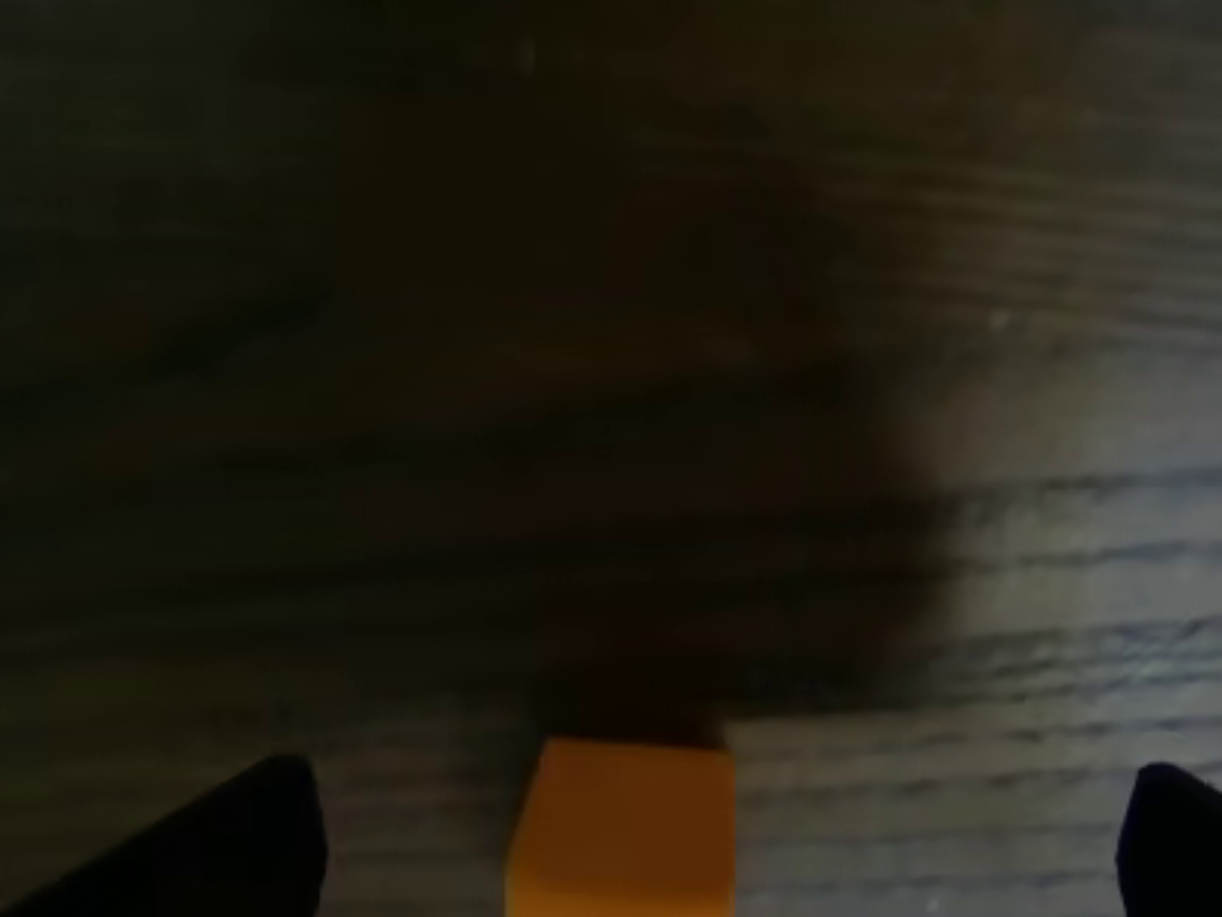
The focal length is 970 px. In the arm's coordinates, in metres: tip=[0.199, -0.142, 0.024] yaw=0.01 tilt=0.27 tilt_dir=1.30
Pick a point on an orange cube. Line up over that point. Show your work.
Orange cube: at (625, 867)
Spot straight below the gripper: (706, 674)
Offset right in the image ~ -0.009 m
Offset up in the image ~ -0.012 m
Image right, in the arm's axes = (cos(yaw), sin(yaw)) = (cos(0.01), sin(0.01)) = (1.000, 0.010)
Image up, in the arm's axes = (-sin(yaw), cos(yaw)) = (-0.010, 1.000)
Move = offset right * image right + offset up * image up = -0.009 * (1.000, 0.010) + (-0.012) * (-0.010, 1.000) = (-0.009, -0.012) m
Target = tip + move = (0.199, -0.142) + (-0.009, -0.012) = (0.190, -0.154) m
Length of the move = sqrt((-0.009)**2 + (-0.012)**2) = 0.015 m
Lined up before the move (within 0.02 m)? 0.015 < 0.02, so yes
